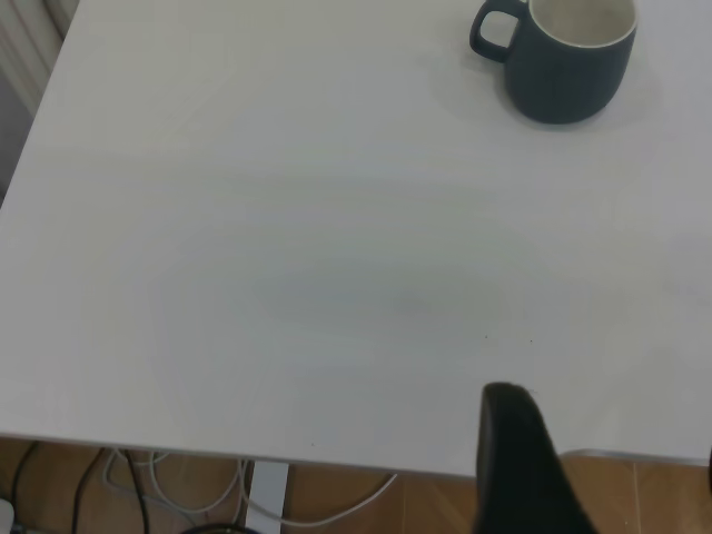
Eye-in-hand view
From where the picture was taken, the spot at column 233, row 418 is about 461 mm away.
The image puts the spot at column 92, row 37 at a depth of 604 mm.
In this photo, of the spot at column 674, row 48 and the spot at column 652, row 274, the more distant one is the spot at column 674, row 48.
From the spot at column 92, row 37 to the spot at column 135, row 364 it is 309 mm.
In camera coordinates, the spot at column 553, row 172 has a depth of 539 mm.
